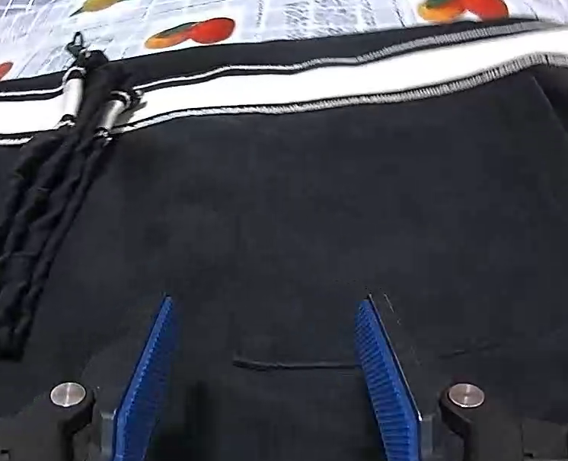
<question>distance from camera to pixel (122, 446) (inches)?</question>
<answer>2.8 in</answer>
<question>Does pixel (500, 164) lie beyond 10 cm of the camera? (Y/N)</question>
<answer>Y</answer>
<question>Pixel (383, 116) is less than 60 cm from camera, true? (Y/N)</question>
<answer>Y</answer>
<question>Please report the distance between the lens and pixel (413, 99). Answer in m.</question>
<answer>0.254 m</answer>
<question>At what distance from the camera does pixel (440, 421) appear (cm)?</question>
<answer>7.7 cm</answer>
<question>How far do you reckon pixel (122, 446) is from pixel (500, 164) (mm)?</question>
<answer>202 mm</answer>
